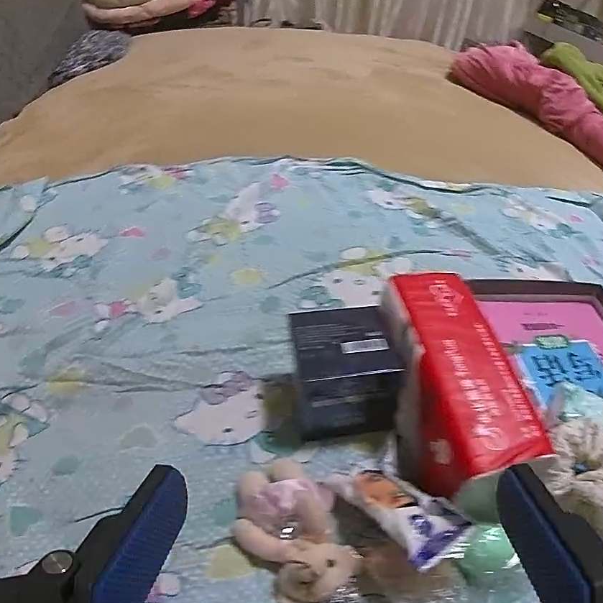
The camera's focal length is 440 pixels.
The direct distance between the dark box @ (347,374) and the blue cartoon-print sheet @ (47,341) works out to 285 mm.
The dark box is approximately 75 mm in width.
